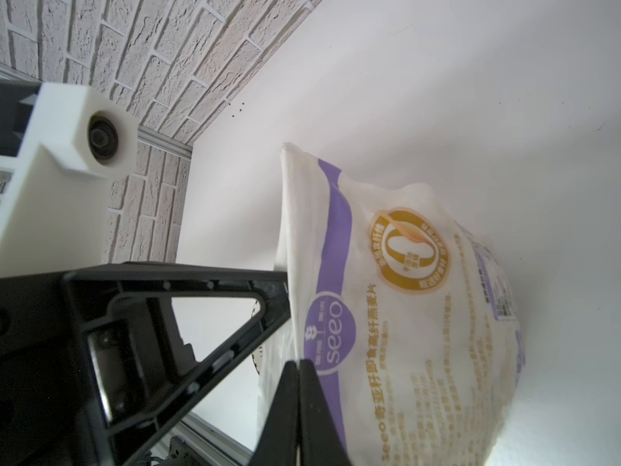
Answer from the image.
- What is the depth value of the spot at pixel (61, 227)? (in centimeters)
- Depth: 11.0 cm.
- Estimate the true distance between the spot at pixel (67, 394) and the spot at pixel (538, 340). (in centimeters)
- About 27.0 cm.
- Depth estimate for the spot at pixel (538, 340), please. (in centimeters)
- Depth: 19.3 cm.
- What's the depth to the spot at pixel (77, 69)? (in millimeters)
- Its depth is about 634 mm.
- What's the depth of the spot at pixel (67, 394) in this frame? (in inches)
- That's 3.6 in.
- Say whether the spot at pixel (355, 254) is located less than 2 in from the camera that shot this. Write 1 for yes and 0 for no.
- 0
